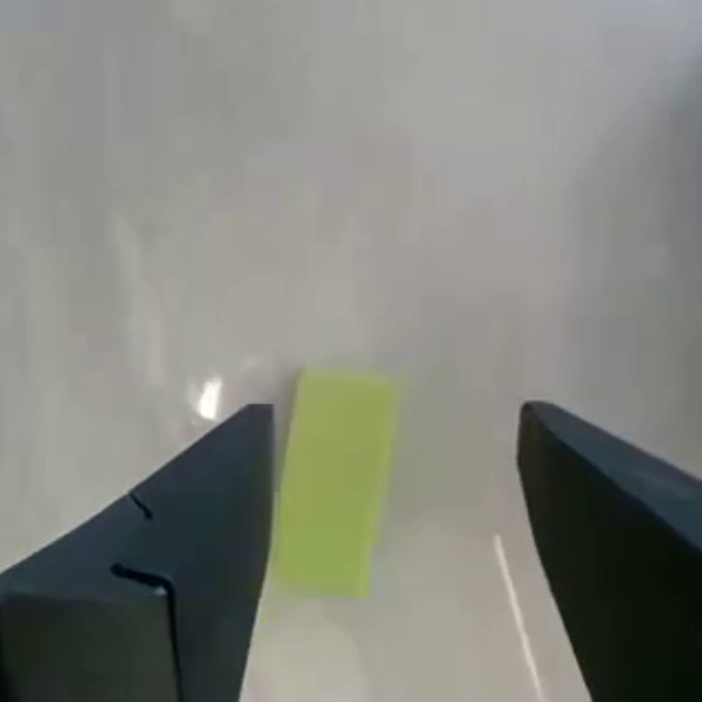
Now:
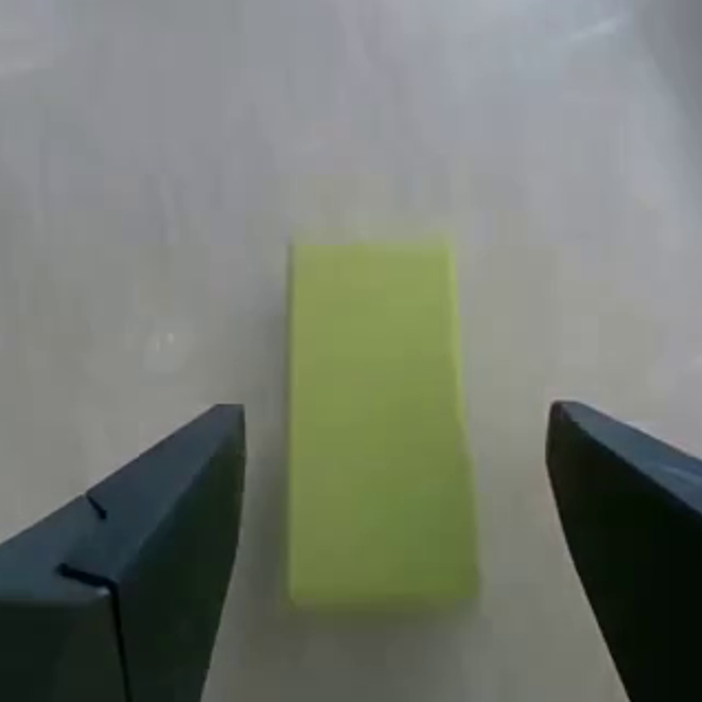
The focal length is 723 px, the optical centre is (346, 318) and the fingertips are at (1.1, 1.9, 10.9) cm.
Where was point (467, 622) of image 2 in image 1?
[359, 603]
